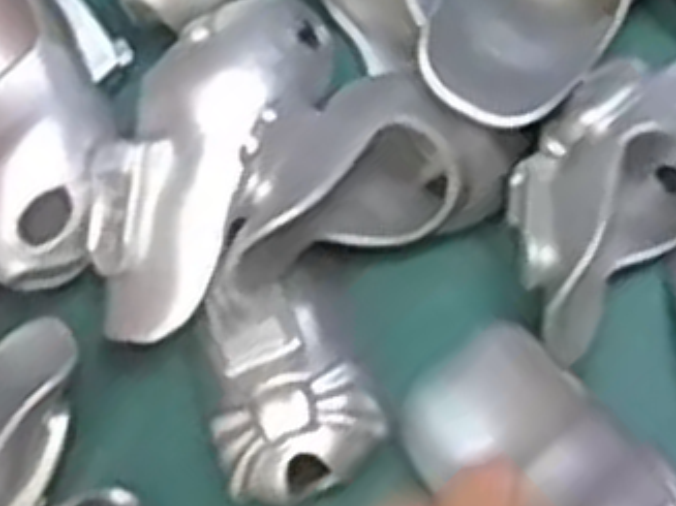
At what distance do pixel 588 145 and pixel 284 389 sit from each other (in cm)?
7.9

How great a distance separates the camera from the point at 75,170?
0.35m

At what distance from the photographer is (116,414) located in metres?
0.37

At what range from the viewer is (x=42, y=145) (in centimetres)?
35.7

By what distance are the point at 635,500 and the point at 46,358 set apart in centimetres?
13.1

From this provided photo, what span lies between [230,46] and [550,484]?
0.398ft

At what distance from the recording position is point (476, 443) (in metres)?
0.33

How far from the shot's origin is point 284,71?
0.35 m

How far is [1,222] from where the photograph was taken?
1.159ft

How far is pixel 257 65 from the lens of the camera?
0.35 m

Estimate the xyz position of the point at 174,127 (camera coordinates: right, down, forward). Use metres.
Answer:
(-0.034, -0.027, 0.350)

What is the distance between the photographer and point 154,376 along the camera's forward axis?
0.37m

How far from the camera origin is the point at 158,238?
346 mm

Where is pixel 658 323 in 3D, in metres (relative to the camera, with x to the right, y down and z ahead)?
(0.071, 0.016, 0.353)

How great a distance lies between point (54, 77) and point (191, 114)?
0.03 m

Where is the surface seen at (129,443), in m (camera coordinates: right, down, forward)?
(-0.045, 0.041, 0.368)
